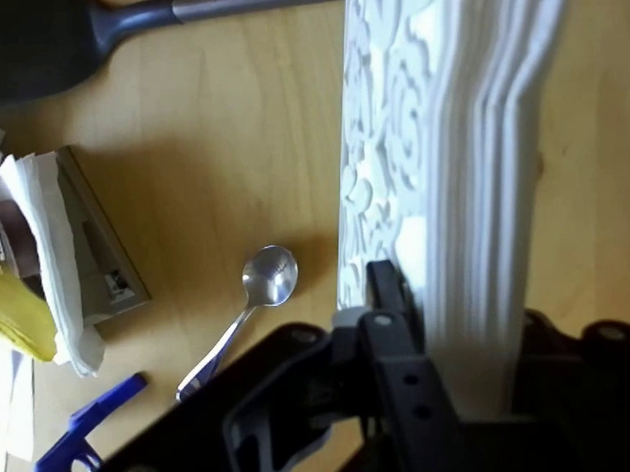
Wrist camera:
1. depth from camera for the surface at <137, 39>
0.385 meters
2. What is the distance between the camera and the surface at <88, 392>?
0.519 meters
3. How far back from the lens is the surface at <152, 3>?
0.363 meters
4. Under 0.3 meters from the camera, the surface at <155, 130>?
no
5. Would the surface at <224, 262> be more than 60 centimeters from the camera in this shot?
no
